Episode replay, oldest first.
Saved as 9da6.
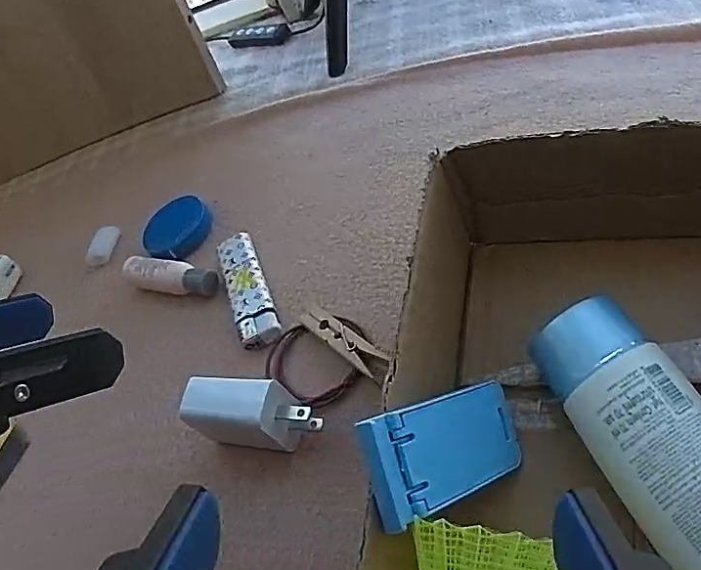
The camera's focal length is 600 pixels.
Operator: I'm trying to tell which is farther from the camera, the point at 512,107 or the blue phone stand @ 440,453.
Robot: the point at 512,107
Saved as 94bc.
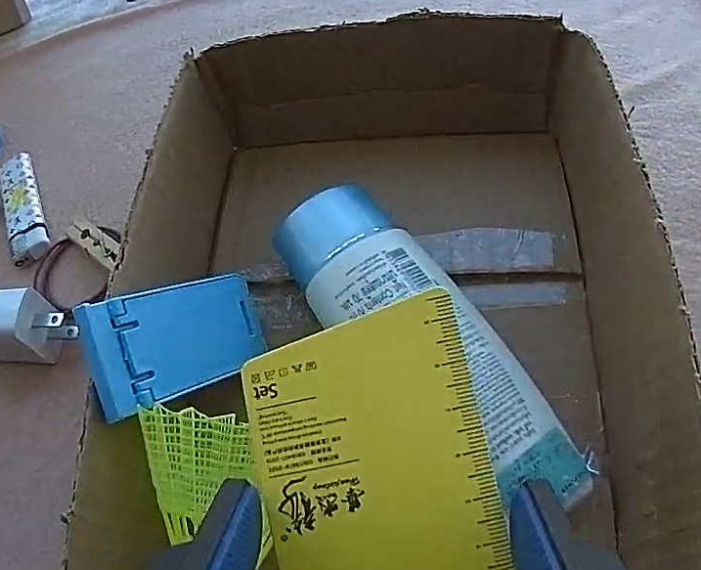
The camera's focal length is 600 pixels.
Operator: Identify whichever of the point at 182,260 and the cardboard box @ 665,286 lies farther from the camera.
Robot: the point at 182,260
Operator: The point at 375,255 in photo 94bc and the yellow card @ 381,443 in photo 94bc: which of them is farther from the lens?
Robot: the point at 375,255 in photo 94bc
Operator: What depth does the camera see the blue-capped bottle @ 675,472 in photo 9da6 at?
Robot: 6.8 in
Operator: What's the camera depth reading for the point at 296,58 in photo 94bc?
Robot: 9.8 in
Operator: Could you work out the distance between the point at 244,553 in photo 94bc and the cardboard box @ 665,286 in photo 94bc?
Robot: 5.4 in
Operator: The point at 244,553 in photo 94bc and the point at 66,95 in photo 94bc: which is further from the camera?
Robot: the point at 66,95 in photo 94bc
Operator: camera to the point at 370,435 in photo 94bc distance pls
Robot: 4.9 in
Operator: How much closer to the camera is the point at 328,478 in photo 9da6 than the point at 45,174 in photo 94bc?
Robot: 2.4 in
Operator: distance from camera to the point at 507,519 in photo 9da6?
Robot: 8.5 in
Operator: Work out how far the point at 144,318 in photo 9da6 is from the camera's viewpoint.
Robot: 14.5 in
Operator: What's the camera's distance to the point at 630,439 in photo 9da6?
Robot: 7.3 in
